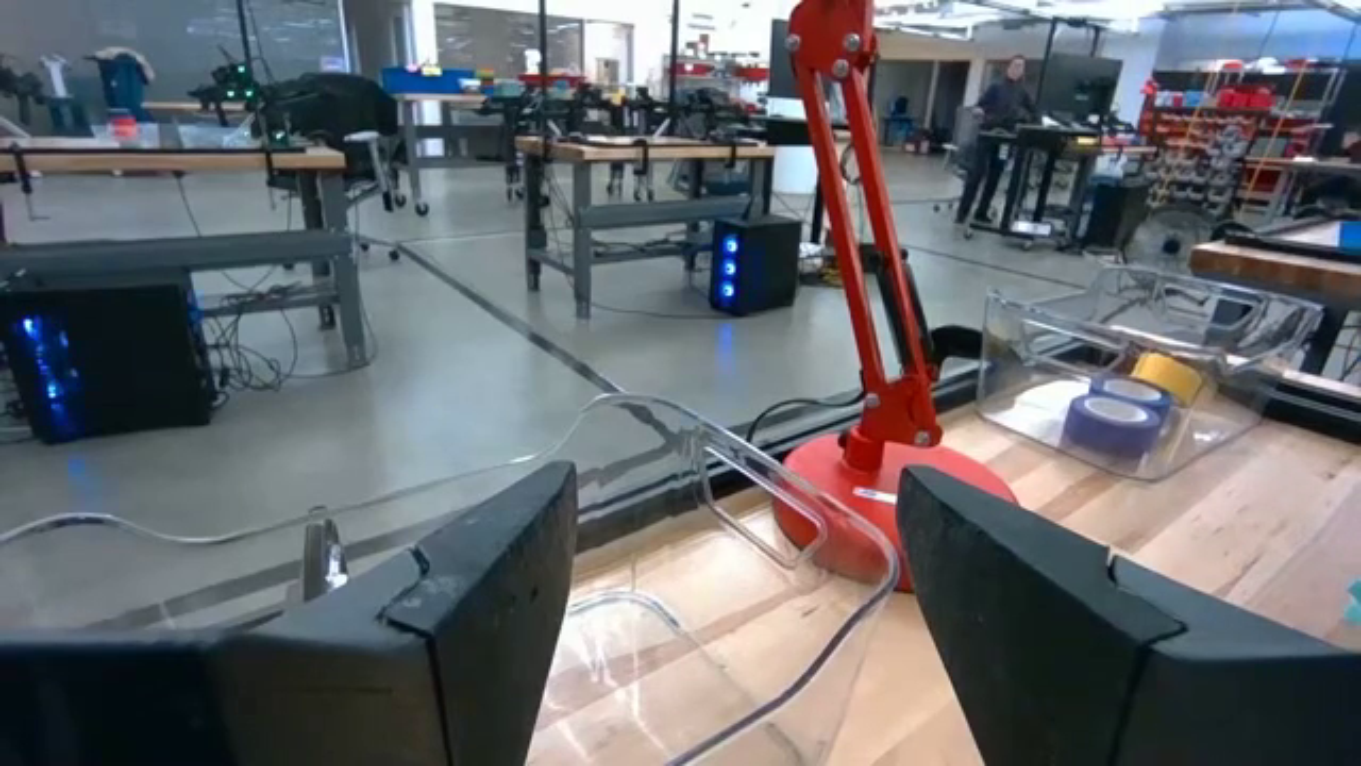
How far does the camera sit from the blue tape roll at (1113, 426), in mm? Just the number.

517

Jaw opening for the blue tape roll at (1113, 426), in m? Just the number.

0.044

